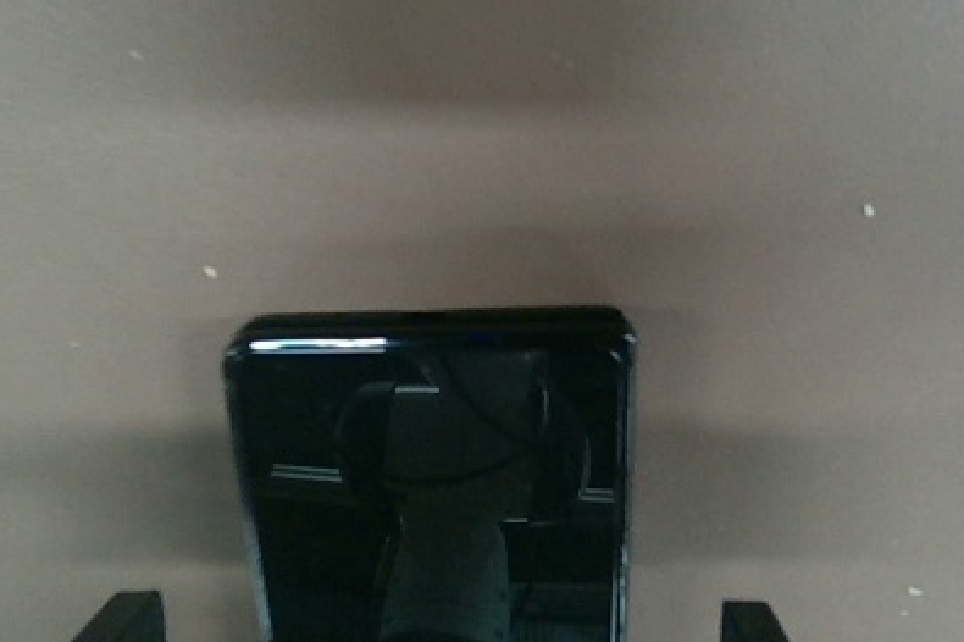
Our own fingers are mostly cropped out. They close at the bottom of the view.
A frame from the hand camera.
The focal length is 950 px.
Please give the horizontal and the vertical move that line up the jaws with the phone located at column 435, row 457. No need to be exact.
0 in to the left / 1 in up.
